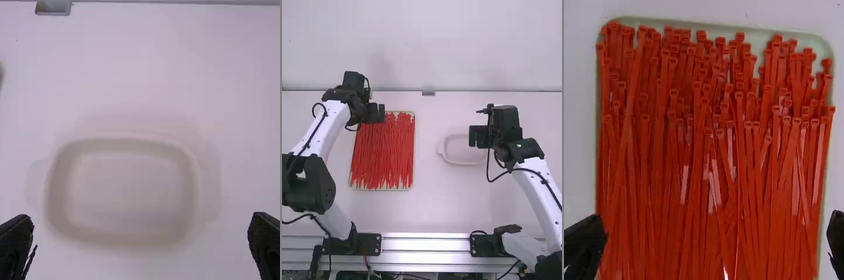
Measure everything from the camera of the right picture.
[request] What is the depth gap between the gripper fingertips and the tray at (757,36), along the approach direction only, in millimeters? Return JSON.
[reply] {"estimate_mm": 212}
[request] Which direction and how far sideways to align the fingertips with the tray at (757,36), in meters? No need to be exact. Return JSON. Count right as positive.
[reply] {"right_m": 0.05}
